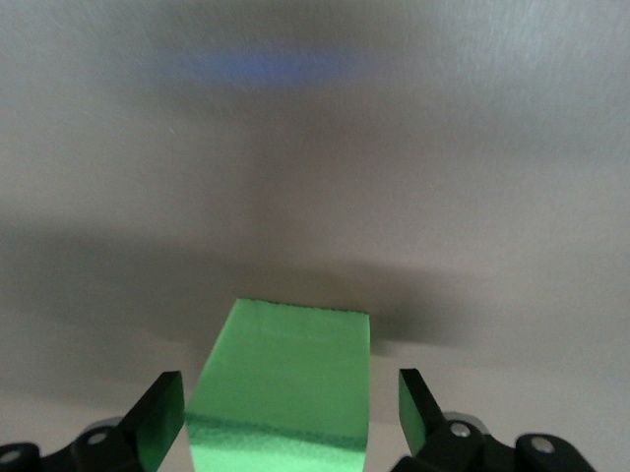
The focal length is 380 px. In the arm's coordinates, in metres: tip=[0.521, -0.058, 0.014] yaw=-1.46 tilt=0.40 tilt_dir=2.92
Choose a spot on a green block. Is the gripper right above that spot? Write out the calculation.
Green block: at (281, 398)
Spot straight below the gripper: (298, 347)
Error right in the image ≈ 0.002 m
Error up in the image ≈ 0.020 m (measured parallel to the ground, though from here the point appears below the landing spot)
Image right, in the arm's axes = (cos(yaw), sin(yaw)) = (cos(-1.46), sin(-1.46)) = (0.111, -0.994)
Image up, in the arm's axes = (-sin(yaw), cos(yaw)) = (0.994, 0.111)
Move = error right × image right + error up × image up = 0.002 × (0.111, -0.994) + 0.020 × (0.994, 0.111) = (0.020, 0.000) m
Goal = tip + move = (0.521, -0.058) + (0.020, 0.000) = (0.541, -0.058) m
Distance to move = √(0.020² + 0.000²) = 0.02000 m
Lined up (within 0.02 m)? 0.02000 ≥ 0.02, so no
